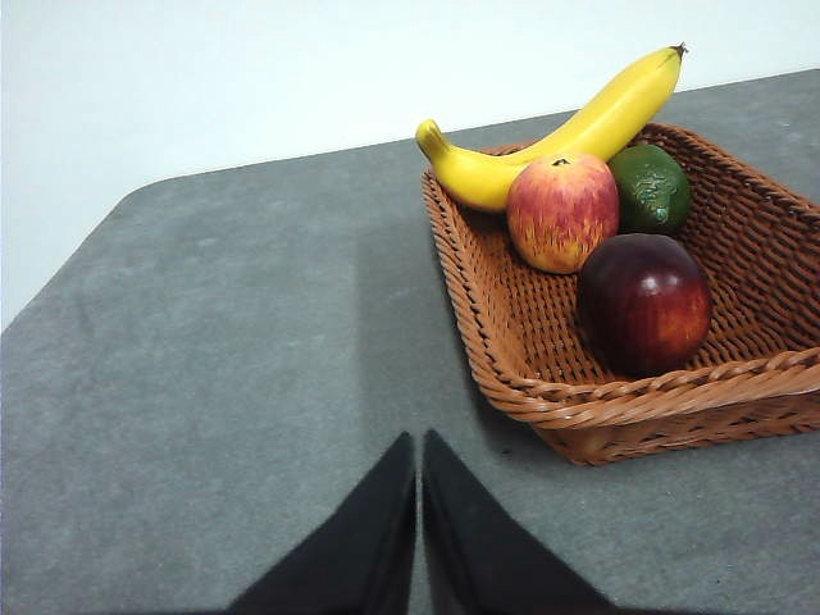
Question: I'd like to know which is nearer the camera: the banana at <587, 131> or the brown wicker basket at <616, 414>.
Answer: brown wicker basket

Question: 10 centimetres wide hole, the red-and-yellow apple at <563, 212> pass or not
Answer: Yes

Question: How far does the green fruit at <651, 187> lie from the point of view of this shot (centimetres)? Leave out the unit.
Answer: 36.8

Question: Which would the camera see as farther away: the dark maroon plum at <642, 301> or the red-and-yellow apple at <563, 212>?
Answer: red-and-yellow apple

